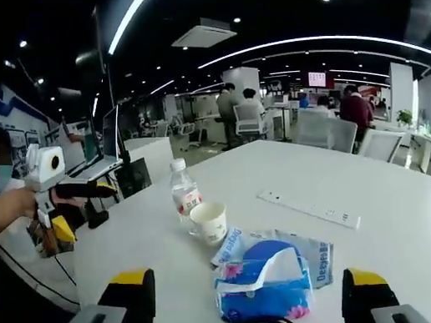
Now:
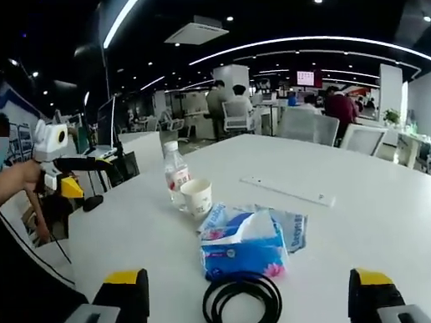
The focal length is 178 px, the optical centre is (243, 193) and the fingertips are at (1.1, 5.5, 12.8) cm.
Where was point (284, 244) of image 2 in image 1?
[310, 284]
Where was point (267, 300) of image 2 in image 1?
out of view
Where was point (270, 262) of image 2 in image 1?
[294, 305]
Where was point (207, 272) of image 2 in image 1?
[224, 314]
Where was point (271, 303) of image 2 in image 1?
out of view
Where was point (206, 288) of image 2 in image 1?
out of view
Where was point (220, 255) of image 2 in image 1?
[237, 295]
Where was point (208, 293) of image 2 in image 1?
out of view
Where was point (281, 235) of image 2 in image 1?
[307, 276]
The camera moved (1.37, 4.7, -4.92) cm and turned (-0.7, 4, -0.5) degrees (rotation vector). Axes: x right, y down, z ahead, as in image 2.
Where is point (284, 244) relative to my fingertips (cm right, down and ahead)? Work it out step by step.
In image 1: (310, 284)
Lens distortion: too large to triangulate
Estimated depth ≈ 26.6 cm
Right of the camera ≈ 6.4 cm
Down from the camera ≈ 8.1 cm
Offset = (right, down, depth) - fingertips = (6.4, 8.1, 26.6) - (1.1, 5.5, 12.8) = (5.3, 2.6, 13.8) cm
Between the fingers? no
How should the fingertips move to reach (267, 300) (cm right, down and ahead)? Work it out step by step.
In image 1: out of view, so can't triangulate
Estimated depth ≈ 22.4 cm
Right of the camera ≈ 3.5 cm
Down from the camera ≈ 15.7 cm
Offset = (right, down, depth) - fingertips = (3.5, 15.7, 22.4) - (1.1, 5.5, 12.8) = (2.4, 10.2, 9.6) cm
Between the fingers? no
